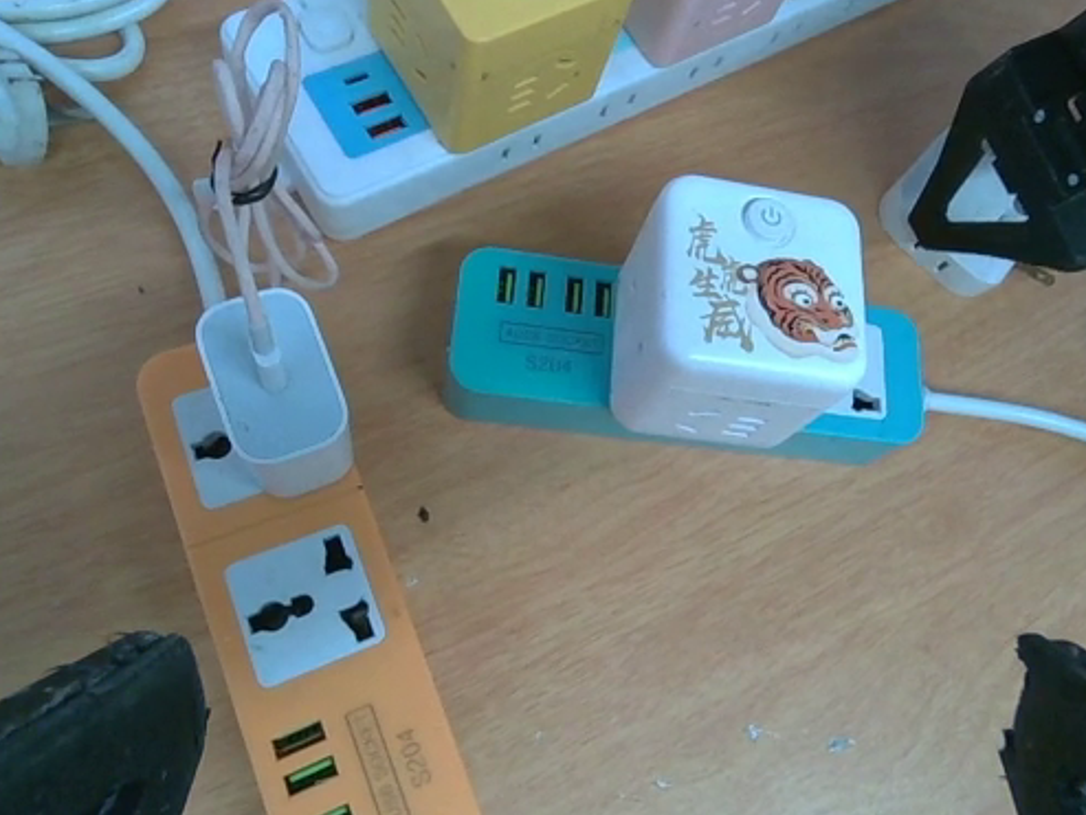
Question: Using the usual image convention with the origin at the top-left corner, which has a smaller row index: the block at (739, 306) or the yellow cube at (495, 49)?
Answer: The yellow cube

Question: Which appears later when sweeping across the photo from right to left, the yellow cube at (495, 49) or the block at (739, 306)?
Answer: The yellow cube

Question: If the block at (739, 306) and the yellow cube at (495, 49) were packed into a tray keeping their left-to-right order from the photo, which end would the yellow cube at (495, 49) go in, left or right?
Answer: Left

